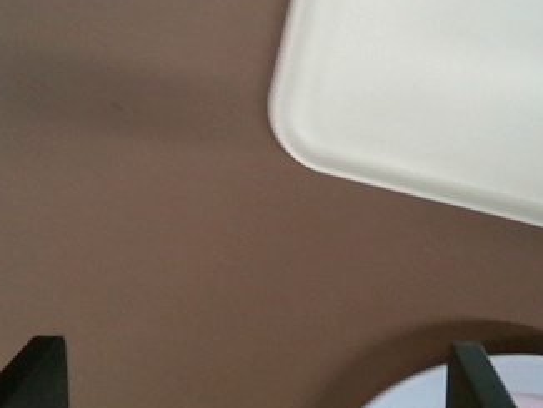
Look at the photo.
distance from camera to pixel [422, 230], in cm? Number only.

36.0

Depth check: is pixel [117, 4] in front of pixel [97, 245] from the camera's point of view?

Yes

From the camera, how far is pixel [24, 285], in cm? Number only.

41.4

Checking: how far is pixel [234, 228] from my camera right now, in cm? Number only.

37.6

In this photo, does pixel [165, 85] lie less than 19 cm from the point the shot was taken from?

No

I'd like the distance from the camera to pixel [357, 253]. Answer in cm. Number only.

37.2

